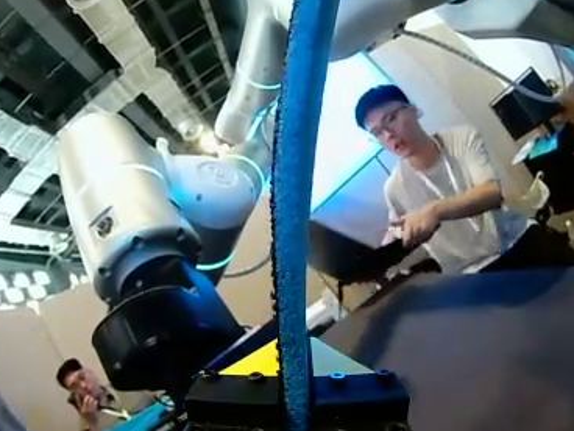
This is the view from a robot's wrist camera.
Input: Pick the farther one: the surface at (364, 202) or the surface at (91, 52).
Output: The surface at (91, 52).
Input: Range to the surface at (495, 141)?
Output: 2.16 m.
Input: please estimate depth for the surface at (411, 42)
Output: 2.30 m.
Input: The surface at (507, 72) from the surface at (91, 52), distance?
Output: 5.07 m.
